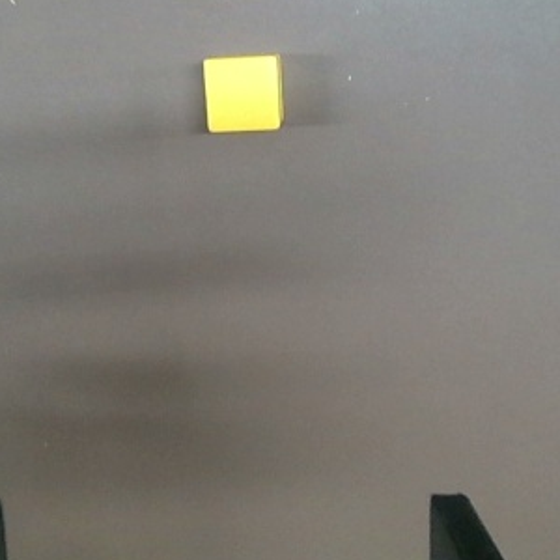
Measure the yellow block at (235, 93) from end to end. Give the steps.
Actual size ≈ 5.4 cm
Opposite edges: (205, 95), (281, 91)
Size in pixels = sqrt((281 - 205)^2 + (95 - 91)^2) = 76 px
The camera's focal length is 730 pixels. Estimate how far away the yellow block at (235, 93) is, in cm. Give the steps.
Depth = focal length * actual size / size in pixels = 730 * 5.4 / 76 = 51.9 cm
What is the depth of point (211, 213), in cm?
57.1
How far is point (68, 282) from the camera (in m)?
0.599
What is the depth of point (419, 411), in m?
0.605
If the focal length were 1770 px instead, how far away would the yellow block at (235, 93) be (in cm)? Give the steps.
Depth = focal length * actual size / size in pixels = 1770 * 5.4 / 76 = 125.8 cm
